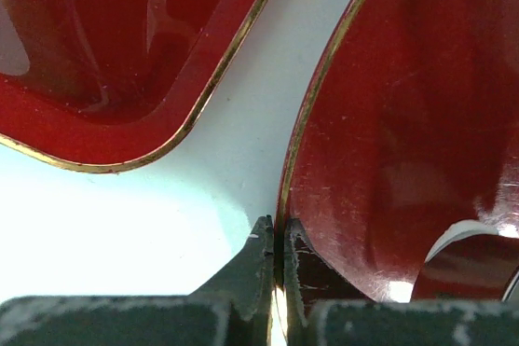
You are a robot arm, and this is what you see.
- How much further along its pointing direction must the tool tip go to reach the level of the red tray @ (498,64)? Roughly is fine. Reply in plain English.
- Estimated 4 cm.
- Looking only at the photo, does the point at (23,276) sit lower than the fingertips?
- Yes.
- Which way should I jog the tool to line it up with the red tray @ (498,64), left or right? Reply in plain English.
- Going by the photo, right.
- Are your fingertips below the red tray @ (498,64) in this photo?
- Yes.
